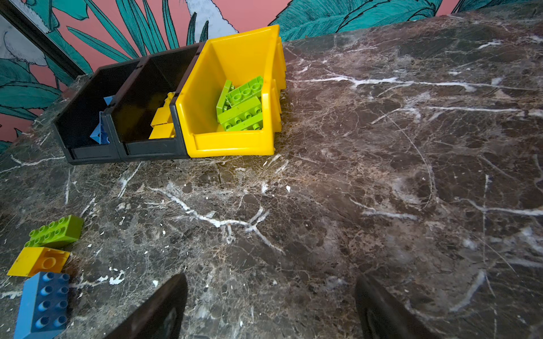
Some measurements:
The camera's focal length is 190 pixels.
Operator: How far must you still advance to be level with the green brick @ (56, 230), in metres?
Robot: Around 0.149 metres to go.
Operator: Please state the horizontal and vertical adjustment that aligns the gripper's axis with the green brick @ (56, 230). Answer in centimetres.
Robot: Shift 30.0 centimetres to the left and 9.8 centimetres down.
